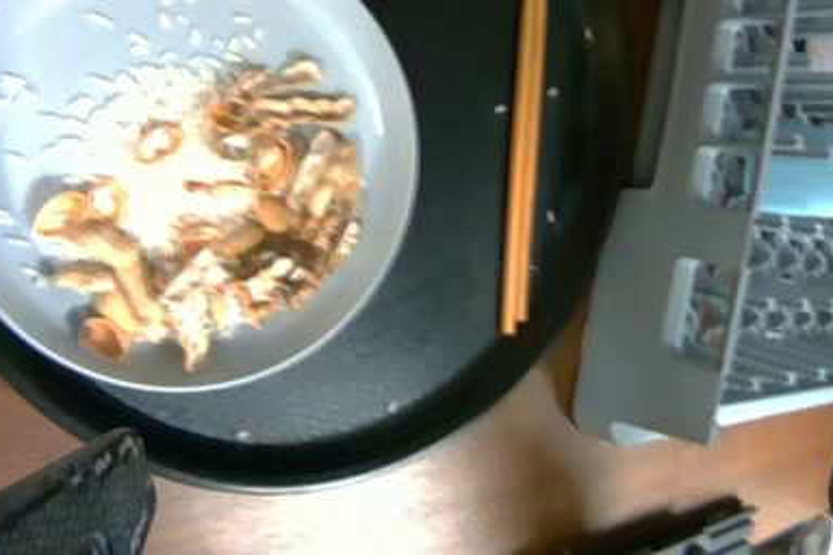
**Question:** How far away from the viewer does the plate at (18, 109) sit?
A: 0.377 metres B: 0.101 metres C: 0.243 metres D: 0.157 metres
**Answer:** C

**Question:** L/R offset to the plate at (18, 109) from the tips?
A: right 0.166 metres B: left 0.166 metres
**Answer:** B

